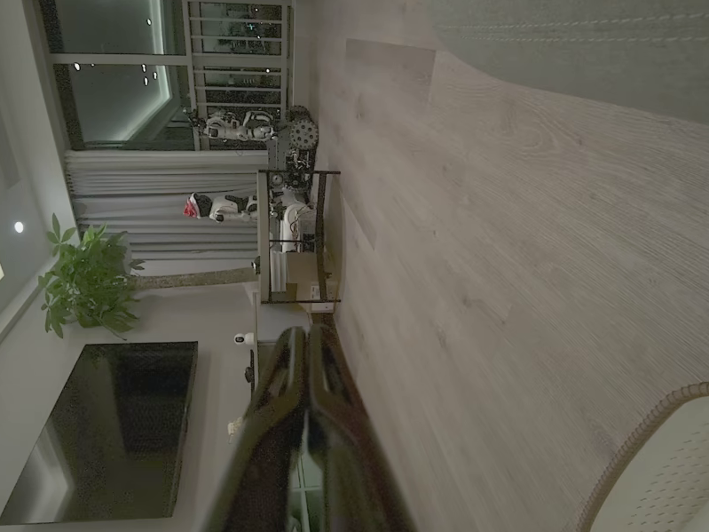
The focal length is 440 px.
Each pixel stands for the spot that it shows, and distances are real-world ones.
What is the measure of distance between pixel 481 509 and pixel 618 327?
24.04 inches

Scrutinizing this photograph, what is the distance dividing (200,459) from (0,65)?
3.271 metres

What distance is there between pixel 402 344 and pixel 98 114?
3.460 m

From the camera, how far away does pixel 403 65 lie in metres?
1.410

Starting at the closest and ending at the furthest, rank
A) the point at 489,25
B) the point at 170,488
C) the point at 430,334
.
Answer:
the point at 489,25, the point at 430,334, the point at 170,488

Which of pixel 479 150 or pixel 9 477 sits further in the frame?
pixel 9 477

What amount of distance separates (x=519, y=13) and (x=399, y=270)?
1170 millimetres

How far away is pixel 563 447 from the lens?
75.1cm

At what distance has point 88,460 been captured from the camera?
1931mm

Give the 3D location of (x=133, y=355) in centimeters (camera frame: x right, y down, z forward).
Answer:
(-132.5, 54.4, 253.5)

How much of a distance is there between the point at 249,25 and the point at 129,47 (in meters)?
0.978

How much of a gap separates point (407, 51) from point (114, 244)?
110.72 inches

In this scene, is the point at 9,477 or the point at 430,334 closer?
the point at 430,334

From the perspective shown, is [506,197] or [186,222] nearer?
[506,197]

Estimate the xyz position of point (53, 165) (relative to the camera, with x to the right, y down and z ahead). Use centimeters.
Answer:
(-249.6, -83.6, 342.4)

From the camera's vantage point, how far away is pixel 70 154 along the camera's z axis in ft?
11.332

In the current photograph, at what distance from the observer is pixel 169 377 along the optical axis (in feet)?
7.877

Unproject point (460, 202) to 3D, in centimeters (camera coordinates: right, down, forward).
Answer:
(24.6, -14.5, 106.8)

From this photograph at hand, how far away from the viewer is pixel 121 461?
1942mm

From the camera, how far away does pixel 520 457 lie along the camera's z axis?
86.8 cm

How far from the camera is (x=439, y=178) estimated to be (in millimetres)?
1186

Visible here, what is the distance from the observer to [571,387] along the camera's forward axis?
729 mm

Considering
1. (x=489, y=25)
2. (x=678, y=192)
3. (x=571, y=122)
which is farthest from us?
(x=571, y=122)
